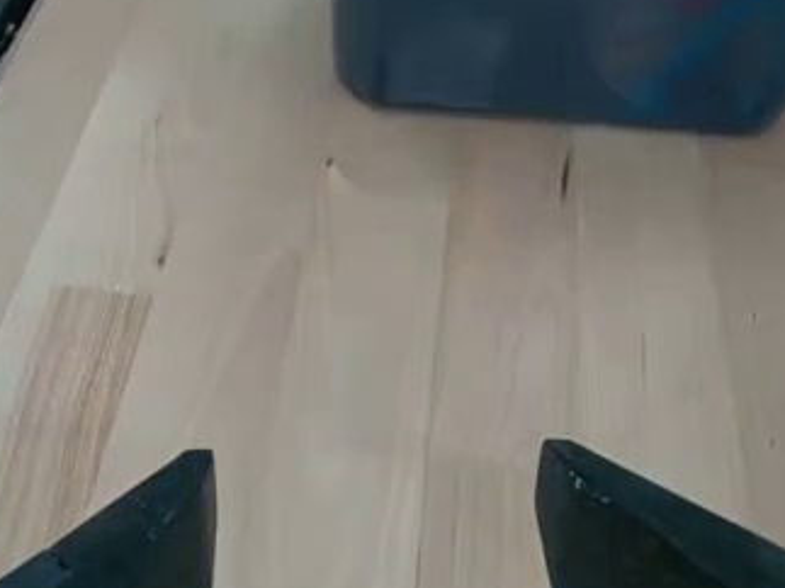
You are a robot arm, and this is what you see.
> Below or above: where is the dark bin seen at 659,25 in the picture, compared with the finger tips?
above
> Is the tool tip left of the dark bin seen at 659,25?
yes
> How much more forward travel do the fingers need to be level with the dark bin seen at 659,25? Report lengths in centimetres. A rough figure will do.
19
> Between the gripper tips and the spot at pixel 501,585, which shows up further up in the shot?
the gripper tips
